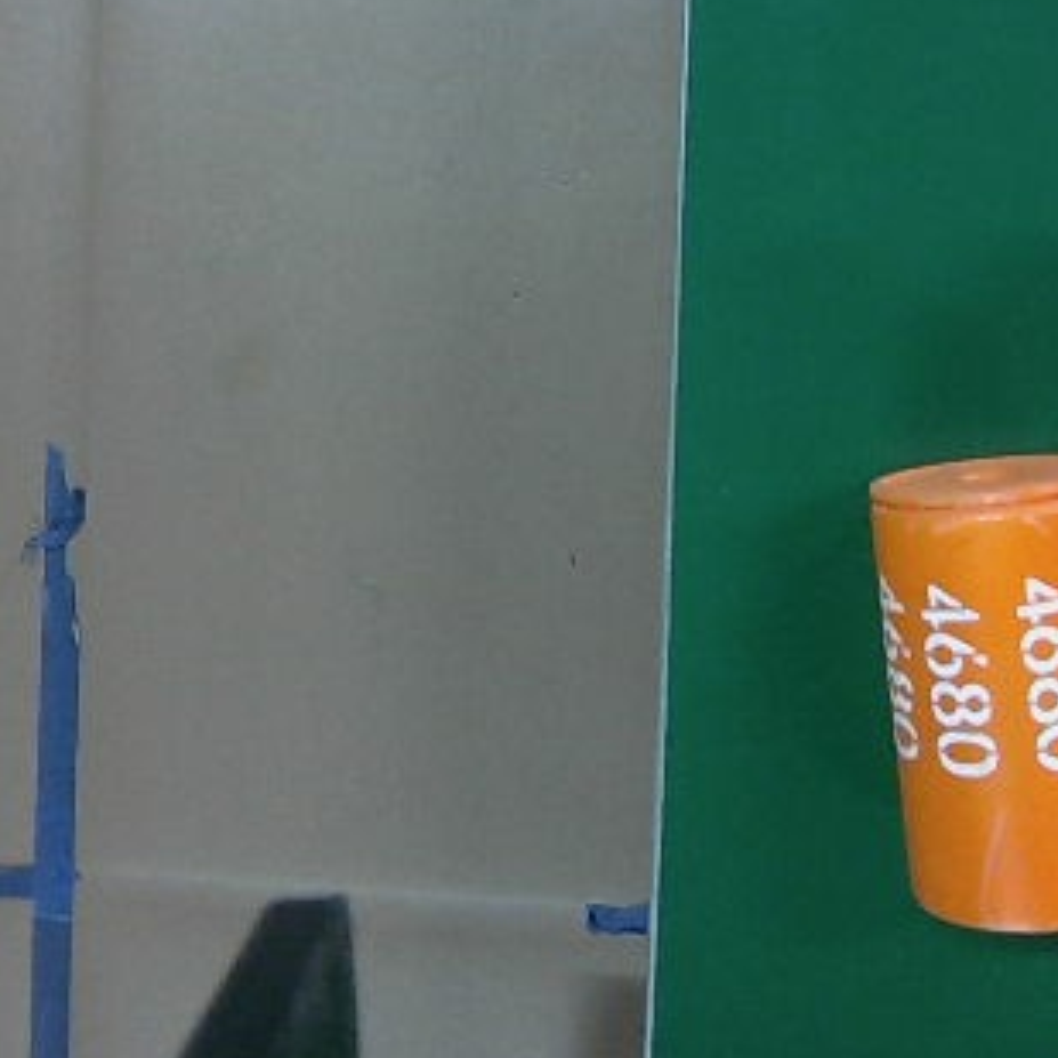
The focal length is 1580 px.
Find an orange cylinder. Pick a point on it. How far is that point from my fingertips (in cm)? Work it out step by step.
Where the fingertips would meet: pixel (832, 940), depth ~ 16.0 cm
Orange cylinder: pixel (1004, 614), depth ~ 28.8 cm
Ahead = object depth - fingertip depth = 28.8 - 16.0 = 12.8 cm
Right of the fingertips ~ 4.0 cm
Down from the fingertips ~ -1.1 cm
Straight-line distance = sqrt(ahead**2 + right**2 + down**2) = sqrt(12.8**2 + 4.0**2 + (-1.1)**2) = 13.5 cm
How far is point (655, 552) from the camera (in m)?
0.393
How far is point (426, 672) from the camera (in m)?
0.398
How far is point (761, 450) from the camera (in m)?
0.318
